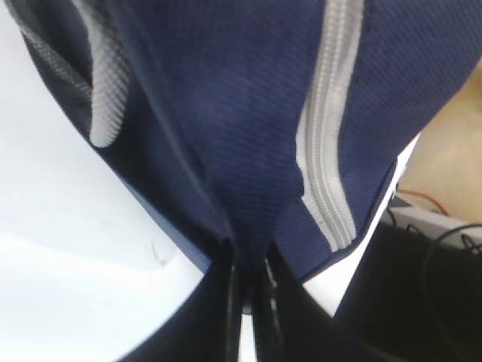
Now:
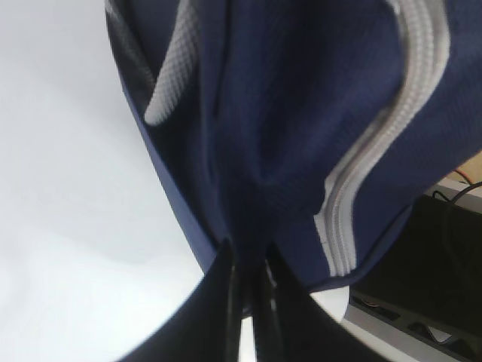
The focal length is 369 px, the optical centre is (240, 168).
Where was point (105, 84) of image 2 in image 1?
[43, 158]
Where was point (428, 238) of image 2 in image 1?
[405, 276]
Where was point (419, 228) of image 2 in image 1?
[395, 265]
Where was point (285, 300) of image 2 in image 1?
on the gripper
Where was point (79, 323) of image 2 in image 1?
out of view
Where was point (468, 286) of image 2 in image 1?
[449, 327]
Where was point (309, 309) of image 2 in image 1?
on the gripper
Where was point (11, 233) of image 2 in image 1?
out of view
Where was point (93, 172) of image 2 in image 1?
[29, 261]
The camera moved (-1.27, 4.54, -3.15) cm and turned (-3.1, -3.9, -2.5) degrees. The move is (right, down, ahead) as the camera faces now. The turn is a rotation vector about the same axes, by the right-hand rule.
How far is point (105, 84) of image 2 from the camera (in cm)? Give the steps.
Match in image 1: (43, 158)
Lens distortion: small
With the camera's turn undone = (43, 158) rotated by (3.1, 3.9, 2.5) degrees = (75, 131)
Shift in y = 131 - 84 = 47 px
Pixels from centre = 131 - 168 = -37 px
Depth = (focal length * move down - pixels from centre * move ahead) / shift = (369 * 4.54 - (-37) * (-3.15)) / 47 = (1675.26 - 116.55) / 47 = 1558.71 / 47 = 33.2 cm
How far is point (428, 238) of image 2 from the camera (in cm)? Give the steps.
Match in image 1: (405, 276)
Lens distortion: small
With the camera's turn undone = (405, 276) rotated by (3.1, 3.9, 2.5) degrees = (429, 266)
Shift in y = 266 - 238 = 28 px
Pixels from centre = 266 - 168 = 98 px
Depth = (focal length * move down - pixels from centre * move ahead) / shift = (369 * 4.54 - 98 * (-3.15)) / 28 = (1675.26 - (-308.7)) / 28 = 1983.96 / 28 = 70.9 cm
